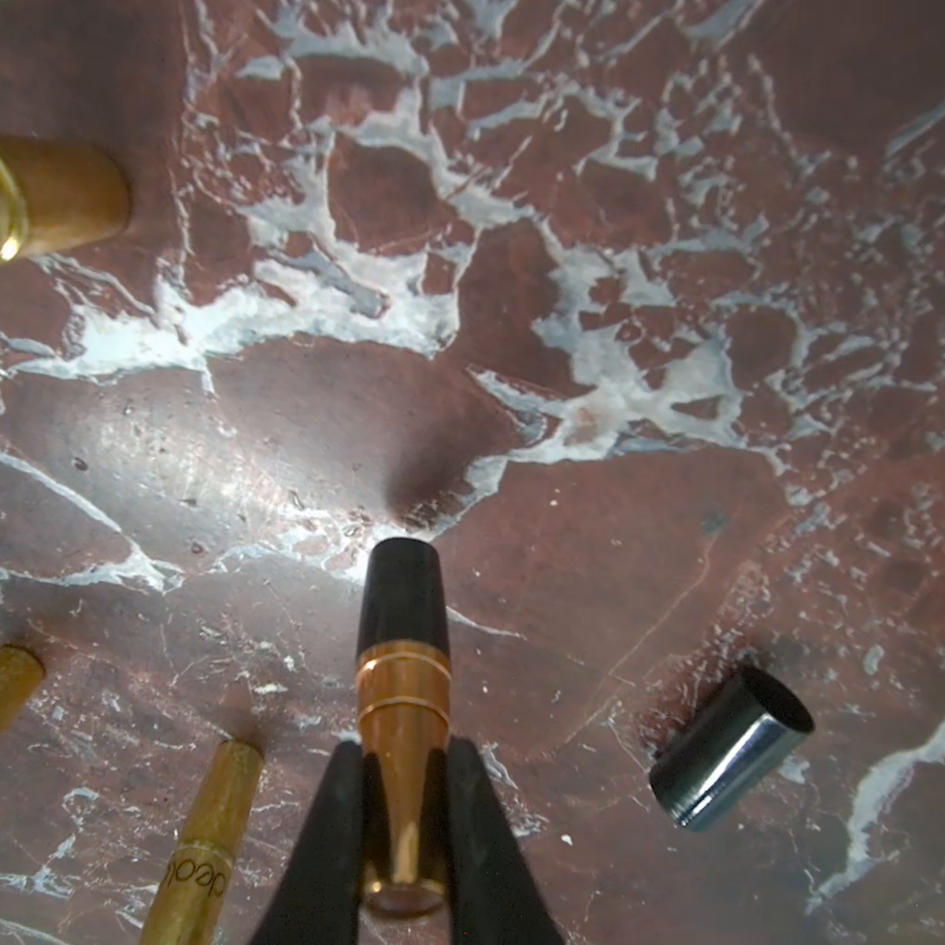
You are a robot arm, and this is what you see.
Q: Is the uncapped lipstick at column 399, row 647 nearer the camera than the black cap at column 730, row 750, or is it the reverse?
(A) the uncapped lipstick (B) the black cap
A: (A) the uncapped lipstick
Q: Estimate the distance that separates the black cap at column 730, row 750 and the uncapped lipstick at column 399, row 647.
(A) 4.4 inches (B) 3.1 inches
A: (A) 4.4 inches
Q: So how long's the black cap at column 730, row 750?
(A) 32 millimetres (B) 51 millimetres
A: (B) 51 millimetres
